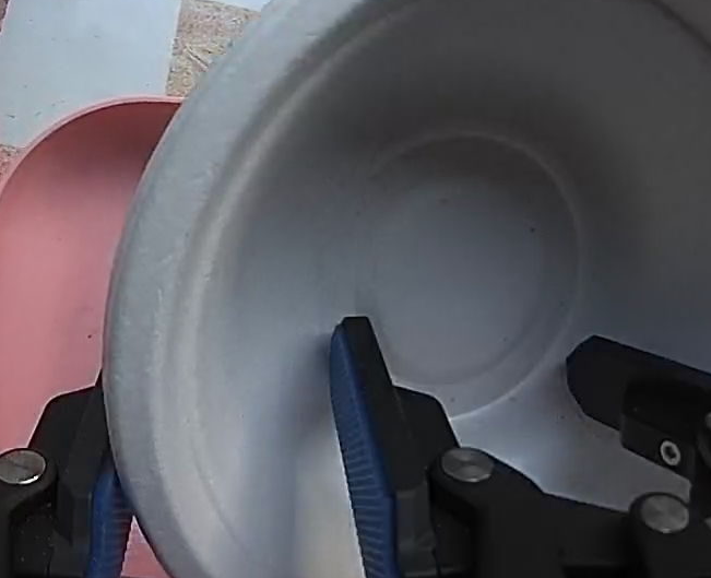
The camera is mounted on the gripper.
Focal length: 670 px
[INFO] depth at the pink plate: 194 mm
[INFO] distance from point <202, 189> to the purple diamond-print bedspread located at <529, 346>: Purple diamond-print bedspread not visible
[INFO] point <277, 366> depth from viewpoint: 125 mm
